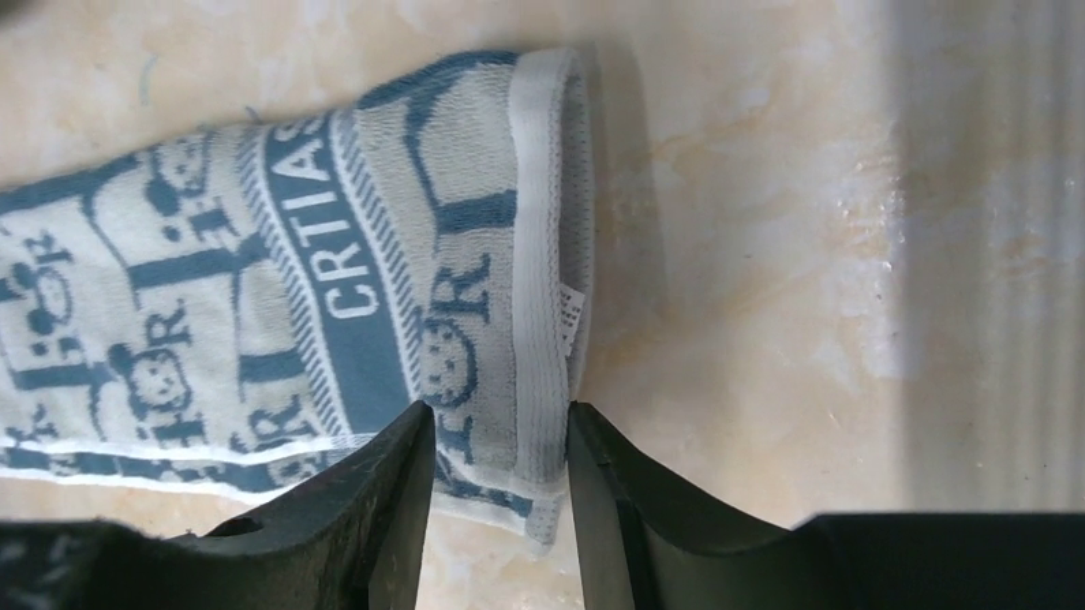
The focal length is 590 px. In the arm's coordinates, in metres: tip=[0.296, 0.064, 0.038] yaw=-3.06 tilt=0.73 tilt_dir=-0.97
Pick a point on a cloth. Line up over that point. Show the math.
Cloth: pixel (214, 296)
Where the gripper would land: (528, 392)
Offset right in the picture ≈ -0.127 m
Offset up in the picture ≈ 0.014 m
Picture right, in the arm's axes = (cos(yaw), sin(yaw)) = (cos(-3.06), sin(-3.06)) = (-0.997, -0.082)
Picture up, in the arm's axes = (-sin(yaw), cos(yaw)) = (0.082, -0.997)
Move = offset right · picture right + offset up · picture up = -0.127 · (-0.997, -0.082) + 0.014 · (0.082, -0.997) = (0.128, -0.004) m
New position = tip + move = (0.296, 0.064) + (0.128, -0.004) = (0.424, 0.060) m
Length of the move = √(0.128² + (-0.004)²) = 0.128 m
Lined up already (within 0.02 m)? 0.128 ≥ 0.02, so no
